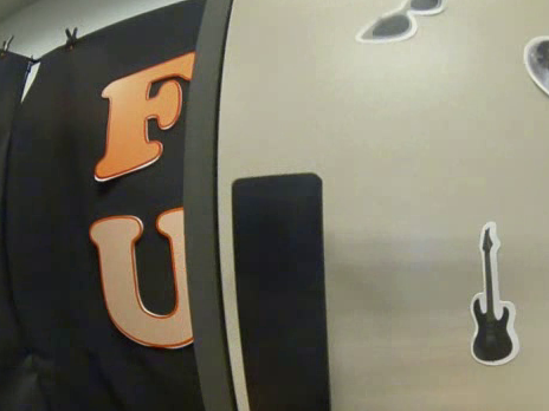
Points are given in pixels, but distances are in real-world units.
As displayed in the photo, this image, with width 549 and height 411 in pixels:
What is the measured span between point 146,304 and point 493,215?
78.2 centimetres

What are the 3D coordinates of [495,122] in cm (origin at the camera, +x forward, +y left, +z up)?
(13.9, -8.6, 4.5)

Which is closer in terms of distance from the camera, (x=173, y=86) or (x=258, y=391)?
(x=258, y=391)

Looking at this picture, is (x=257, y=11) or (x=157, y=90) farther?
(x=157, y=90)

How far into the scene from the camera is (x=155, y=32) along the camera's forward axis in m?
0.891

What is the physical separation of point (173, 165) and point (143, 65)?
34.4cm

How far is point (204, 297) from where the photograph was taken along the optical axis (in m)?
0.152

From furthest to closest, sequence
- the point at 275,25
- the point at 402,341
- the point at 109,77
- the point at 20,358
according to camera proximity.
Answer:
the point at 109,77 → the point at 20,358 → the point at 275,25 → the point at 402,341

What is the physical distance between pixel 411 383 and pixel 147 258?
0.741 metres

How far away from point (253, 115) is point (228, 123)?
0.011 metres

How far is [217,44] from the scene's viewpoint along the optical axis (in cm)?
17.2

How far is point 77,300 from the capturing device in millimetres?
842

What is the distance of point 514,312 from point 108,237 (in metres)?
0.854

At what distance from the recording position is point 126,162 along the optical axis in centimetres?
84.3

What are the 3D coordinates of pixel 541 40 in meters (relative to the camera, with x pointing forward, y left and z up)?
(0.138, -0.115, 0.102)

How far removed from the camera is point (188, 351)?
0.745 m

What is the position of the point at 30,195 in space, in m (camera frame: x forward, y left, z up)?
(0.906, 0.663, 0.079)

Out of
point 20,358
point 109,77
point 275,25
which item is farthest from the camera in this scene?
point 109,77

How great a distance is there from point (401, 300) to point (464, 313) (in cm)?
2.6

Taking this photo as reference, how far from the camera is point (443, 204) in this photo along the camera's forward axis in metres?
0.140

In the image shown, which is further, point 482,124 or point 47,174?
point 47,174

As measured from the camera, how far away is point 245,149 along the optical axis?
16.1cm

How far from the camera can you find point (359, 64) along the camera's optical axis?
0.157 meters
